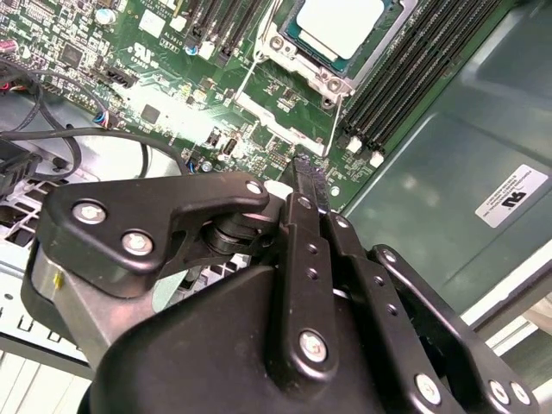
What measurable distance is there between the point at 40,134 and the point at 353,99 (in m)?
0.211

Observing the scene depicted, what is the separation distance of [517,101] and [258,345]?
7.53 inches

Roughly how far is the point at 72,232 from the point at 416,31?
23.2 centimetres

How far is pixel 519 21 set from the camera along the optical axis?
0.694ft

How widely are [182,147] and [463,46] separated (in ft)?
0.667

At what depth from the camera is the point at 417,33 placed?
0.218 meters

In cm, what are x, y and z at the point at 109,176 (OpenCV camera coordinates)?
(-13.3, -2.3, 27.5)

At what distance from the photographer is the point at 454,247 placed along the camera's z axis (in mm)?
168

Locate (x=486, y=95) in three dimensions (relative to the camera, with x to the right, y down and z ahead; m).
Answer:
(0.125, -0.065, 0.201)

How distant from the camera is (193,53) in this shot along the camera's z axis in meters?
0.218

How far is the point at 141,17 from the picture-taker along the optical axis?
21.1 cm

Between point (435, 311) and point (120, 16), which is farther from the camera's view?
point (120, 16)

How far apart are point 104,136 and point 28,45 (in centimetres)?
7.2

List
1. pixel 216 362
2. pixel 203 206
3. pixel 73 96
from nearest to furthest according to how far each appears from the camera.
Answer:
pixel 216 362
pixel 203 206
pixel 73 96

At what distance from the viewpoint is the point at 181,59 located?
0.731 ft

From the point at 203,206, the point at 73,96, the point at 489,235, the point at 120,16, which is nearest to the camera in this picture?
the point at 203,206

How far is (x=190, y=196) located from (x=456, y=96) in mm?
205

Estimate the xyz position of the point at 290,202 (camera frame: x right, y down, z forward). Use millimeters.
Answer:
(5, -1, 120)

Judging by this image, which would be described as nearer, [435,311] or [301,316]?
[301,316]

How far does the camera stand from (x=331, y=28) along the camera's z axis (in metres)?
0.209

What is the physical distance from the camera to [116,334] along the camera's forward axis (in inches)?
2.46

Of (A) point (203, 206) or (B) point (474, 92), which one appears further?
(B) point (474, 92)

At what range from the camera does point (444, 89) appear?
0.237 m
